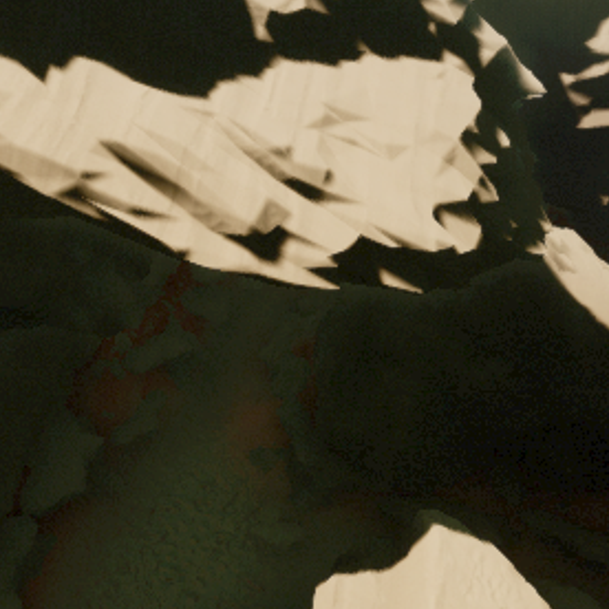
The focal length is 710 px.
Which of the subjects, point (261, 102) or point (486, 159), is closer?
point (261, 102)

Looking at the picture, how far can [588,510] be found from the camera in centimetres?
2916

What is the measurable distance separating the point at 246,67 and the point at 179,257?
5.61m

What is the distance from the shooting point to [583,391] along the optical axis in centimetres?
2854

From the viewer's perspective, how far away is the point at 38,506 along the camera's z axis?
23653 mm

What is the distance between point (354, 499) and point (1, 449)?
13.4m

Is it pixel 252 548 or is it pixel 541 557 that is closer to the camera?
pixel 252 548

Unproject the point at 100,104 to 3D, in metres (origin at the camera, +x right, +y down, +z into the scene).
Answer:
(-4.54, -4.52, 15.53)

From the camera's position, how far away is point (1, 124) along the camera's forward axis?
15.1 meters

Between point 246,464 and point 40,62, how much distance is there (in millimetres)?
18308

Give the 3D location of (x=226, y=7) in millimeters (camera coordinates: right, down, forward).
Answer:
(-1999, -7678, 17498)

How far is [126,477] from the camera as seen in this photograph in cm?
2749

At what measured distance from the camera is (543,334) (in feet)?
96.7

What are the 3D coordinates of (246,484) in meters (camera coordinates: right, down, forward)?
(-2.22, 6.82, 28.51)

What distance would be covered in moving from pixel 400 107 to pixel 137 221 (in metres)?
7.61

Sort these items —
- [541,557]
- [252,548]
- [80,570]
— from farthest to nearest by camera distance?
[541,557]
[252,548]
[80,570]

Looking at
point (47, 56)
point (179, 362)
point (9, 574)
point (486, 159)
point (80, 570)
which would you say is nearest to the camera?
point (47, 56)

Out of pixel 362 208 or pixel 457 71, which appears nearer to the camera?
pixel 362 208

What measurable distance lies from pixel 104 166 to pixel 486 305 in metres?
19.0

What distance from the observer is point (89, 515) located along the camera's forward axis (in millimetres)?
25136

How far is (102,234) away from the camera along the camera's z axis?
71.7 ft

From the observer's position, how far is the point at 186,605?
23.3 metres

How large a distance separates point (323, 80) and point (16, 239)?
9.51 metres
